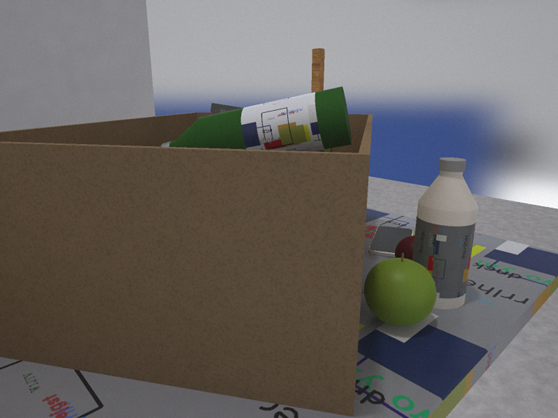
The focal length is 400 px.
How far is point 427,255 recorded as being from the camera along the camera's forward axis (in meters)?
0.497

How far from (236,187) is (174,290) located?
0.361 feet

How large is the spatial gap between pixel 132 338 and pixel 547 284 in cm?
55.7

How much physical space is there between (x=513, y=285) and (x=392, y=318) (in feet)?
0.784

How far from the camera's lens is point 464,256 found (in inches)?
19.24

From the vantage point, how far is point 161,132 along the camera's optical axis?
76.8cm

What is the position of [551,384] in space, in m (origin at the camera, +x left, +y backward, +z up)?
(-1.123, -1.653, -0.726)

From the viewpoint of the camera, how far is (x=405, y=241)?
1.945 ft

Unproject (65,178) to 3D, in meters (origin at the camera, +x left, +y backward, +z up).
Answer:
(0.179, -0.336, 0.025)

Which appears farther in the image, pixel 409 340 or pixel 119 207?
pixel 409 340

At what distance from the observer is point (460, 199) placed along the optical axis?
47.3cm

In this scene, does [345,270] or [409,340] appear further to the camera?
[409,340]

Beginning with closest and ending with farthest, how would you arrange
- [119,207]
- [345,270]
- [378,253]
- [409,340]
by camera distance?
[345,270], [119,207], [409,340], [378,253]

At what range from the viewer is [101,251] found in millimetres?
348

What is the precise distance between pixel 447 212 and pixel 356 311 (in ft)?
0.744

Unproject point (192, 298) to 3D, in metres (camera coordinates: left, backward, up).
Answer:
(0.073, -0.340, -0.076)

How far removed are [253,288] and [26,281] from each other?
8.75 inches

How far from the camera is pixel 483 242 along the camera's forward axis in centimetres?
73.1

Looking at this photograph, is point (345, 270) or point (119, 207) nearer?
point (345, 270)

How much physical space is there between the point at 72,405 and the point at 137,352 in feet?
0.216

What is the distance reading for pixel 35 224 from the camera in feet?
1.167

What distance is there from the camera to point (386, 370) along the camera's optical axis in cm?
39.2

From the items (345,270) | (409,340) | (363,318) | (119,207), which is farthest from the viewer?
(363,318)
